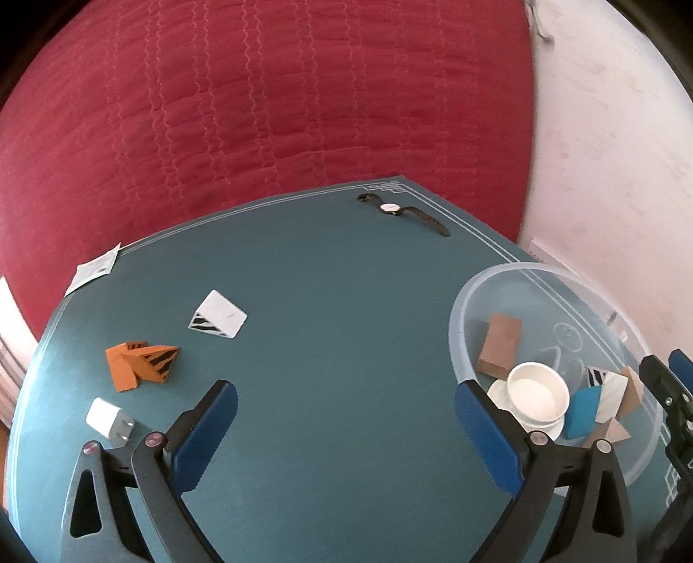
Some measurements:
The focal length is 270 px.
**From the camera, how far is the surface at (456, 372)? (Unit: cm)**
14.6 cm

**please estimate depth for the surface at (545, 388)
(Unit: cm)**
13.6 cm

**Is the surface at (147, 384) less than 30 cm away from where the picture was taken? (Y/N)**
Y

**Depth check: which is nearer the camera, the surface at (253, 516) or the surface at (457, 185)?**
The surface at (253, 516)

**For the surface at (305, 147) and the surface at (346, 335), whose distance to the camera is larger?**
The surface at (305, 147)

